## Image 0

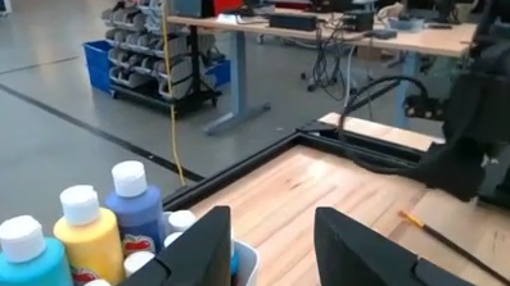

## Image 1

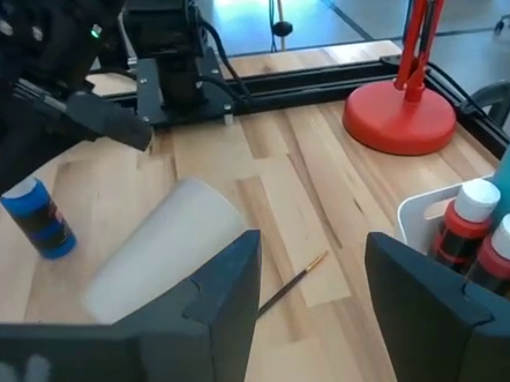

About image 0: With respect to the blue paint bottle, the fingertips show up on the right side of the frame.
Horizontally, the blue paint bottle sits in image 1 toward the left.
